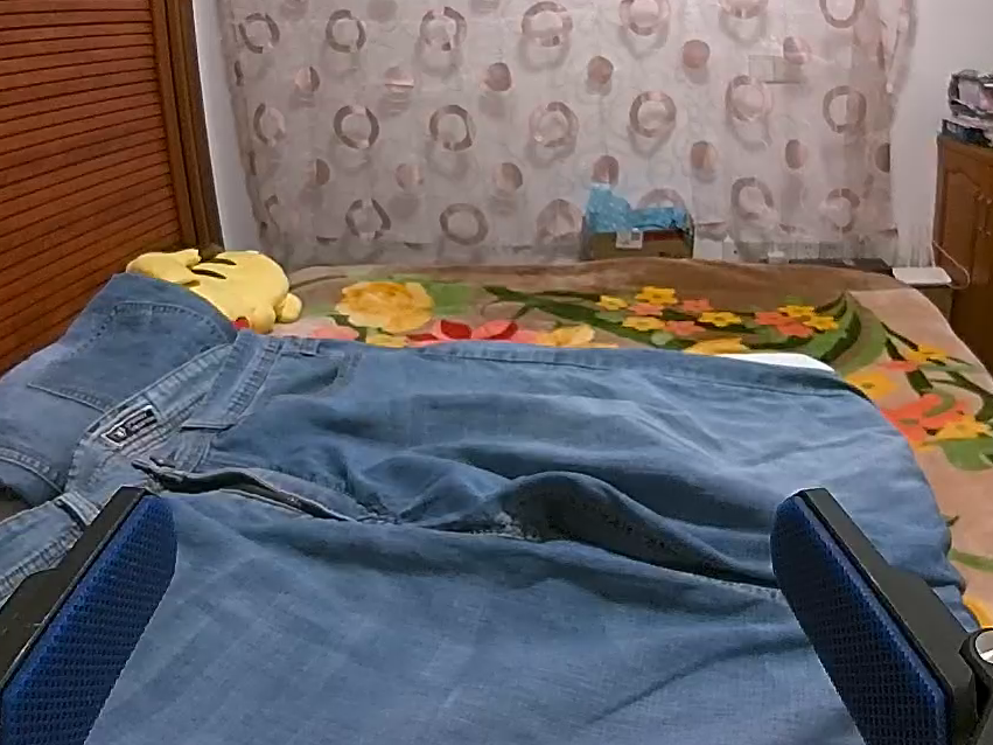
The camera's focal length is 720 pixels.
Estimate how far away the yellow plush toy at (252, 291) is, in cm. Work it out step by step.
Actual size: about 27.8 cm
Opposite edges: (174, 252), (300, 316)
Size in the image = sqrt((300 - 174)^2 + (316 - 252)^2) = 141 px
Depth = focal length * actual size / size in the image = 720 * 27.8 / 141 = 142.0 cm
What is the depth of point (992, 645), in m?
0.06
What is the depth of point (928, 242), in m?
1.96
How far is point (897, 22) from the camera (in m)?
1.78
